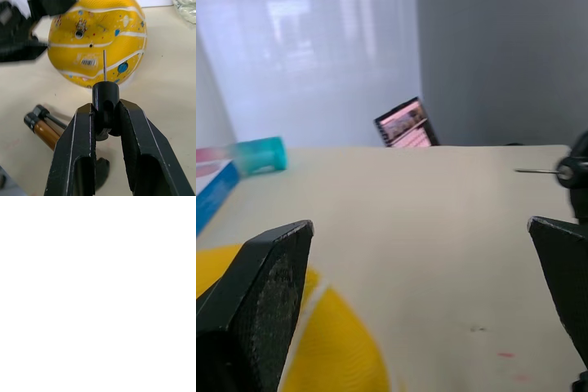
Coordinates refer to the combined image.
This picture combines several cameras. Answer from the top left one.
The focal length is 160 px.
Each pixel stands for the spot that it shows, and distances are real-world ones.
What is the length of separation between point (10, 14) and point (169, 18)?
361 mm

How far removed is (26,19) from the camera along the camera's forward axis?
0.195 meters

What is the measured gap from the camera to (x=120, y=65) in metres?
0.232

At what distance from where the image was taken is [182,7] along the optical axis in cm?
35.3

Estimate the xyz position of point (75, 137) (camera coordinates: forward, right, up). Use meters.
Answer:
(0.066, -0.009, -0.016)

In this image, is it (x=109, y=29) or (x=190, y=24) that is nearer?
(x=109, y=29)

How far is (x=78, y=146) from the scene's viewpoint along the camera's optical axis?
62 millimetres

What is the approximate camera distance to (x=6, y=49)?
0.183 meters

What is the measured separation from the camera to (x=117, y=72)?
238 mm

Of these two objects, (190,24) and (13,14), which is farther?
(190,24)

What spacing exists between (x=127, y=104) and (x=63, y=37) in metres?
0.226

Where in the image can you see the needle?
(104, 61)

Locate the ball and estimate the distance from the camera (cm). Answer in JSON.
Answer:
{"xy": [97, 41], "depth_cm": 26.9}

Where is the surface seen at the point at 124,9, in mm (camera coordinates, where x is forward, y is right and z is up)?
(217, 36, 120)

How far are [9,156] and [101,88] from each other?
0.905 ft

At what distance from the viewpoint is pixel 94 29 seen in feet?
0.872

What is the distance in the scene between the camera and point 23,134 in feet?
1.003

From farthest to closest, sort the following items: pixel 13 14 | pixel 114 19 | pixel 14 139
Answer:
pixel 14 139 → pixel 114 19 → pixel 13 14

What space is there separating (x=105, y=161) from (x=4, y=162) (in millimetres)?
196
